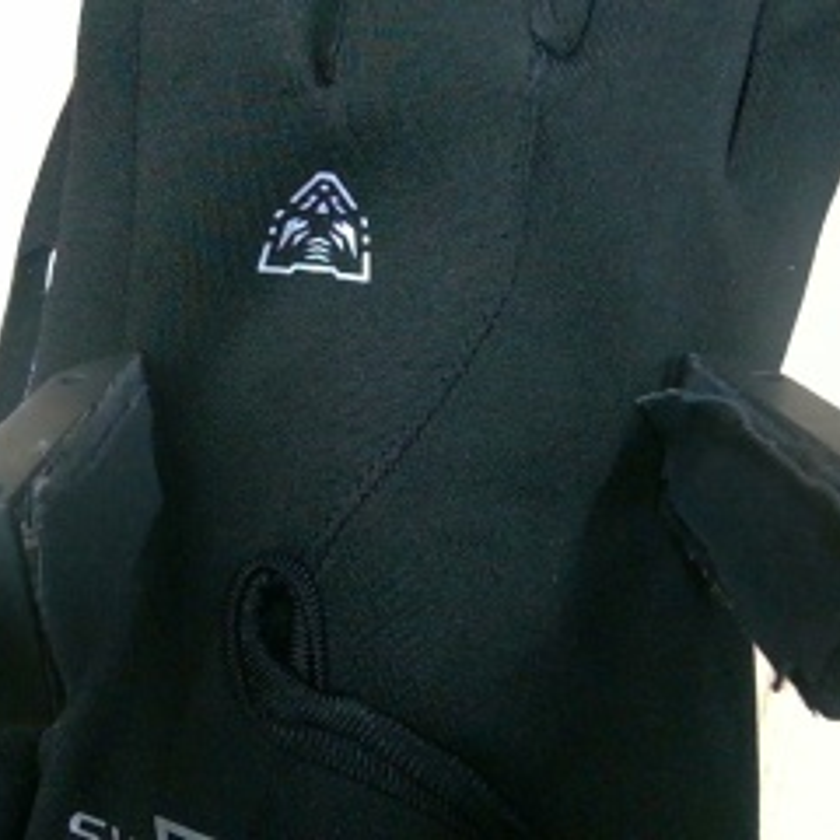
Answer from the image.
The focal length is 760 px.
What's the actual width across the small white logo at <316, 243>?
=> 1.2 cm.
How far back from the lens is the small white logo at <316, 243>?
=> 9.3 cm.
